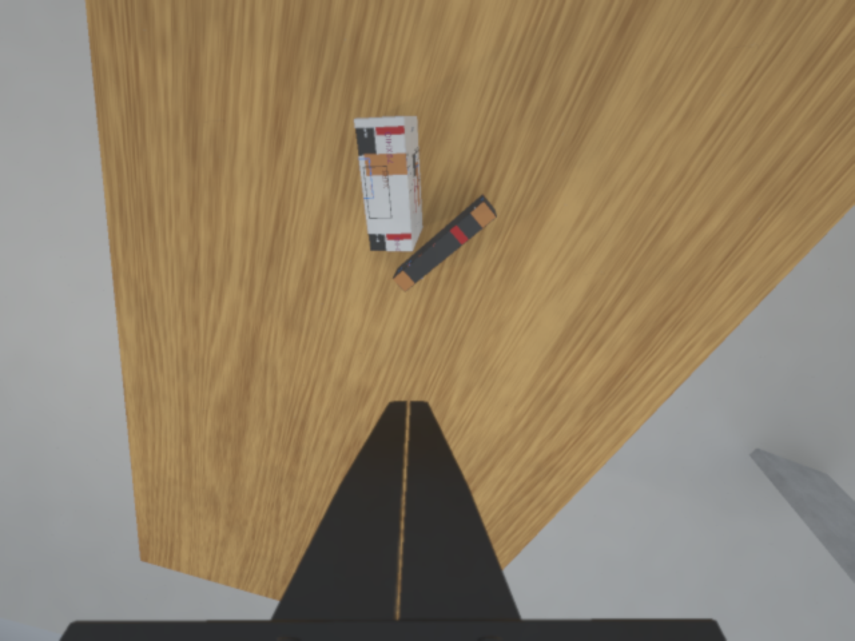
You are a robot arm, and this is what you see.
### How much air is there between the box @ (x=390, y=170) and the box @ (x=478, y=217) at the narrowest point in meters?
0.013

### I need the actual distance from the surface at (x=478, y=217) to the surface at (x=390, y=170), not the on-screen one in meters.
0.088

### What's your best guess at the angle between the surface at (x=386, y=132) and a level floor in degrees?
0

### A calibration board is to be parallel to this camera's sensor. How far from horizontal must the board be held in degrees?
30

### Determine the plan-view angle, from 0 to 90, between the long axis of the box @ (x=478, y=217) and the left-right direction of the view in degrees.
42

